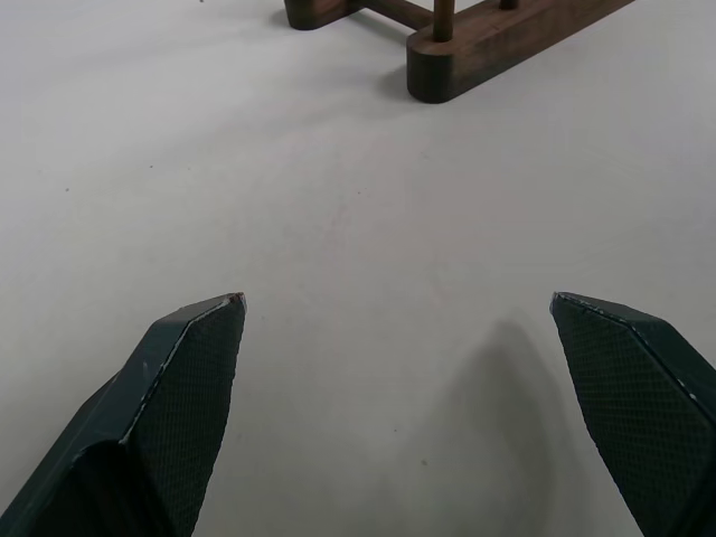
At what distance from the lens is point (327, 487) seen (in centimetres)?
9.3

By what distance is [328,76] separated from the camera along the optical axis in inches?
7.82

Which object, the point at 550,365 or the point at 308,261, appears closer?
the point at 550,365

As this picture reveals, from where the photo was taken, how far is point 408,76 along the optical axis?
183 millimetres

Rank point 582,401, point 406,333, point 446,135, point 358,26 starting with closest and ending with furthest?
point 582,401 < point 406,333 < point 446,135 < point 358,26

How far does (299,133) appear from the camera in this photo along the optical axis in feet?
0.566

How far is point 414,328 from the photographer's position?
0.116 meters

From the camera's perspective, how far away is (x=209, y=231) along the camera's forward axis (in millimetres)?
144

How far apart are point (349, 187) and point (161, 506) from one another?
112mm

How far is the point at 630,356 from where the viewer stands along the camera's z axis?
0.238 feet

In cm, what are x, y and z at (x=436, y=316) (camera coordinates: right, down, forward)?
(2.1, 1.2, 11.8)

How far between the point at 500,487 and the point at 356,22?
0.225m

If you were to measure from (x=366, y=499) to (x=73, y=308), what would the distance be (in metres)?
0.100

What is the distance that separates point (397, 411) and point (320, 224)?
0.065 m

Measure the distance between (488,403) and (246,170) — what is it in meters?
0.114

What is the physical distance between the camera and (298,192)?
0.497ft

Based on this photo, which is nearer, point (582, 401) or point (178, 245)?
point (582, 401)

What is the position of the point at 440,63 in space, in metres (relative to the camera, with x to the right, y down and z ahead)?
(0.032, -0.080, 0.169)

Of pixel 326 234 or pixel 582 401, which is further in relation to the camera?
pixel 326 234

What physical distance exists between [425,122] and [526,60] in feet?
0.210

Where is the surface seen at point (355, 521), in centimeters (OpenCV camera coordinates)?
(-0.1, 5.1, 8.9)

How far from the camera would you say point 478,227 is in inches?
5.31

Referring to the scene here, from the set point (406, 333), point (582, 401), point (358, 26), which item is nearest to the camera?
point (582, 401)
